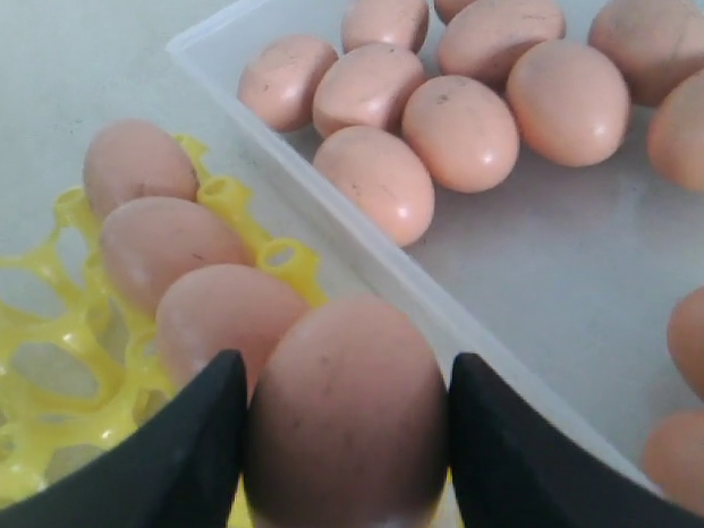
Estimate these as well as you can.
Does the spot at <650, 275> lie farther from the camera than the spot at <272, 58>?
Nope
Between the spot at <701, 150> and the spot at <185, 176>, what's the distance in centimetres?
About 18.5 cm
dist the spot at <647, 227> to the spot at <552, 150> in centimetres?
About 4.6 cm
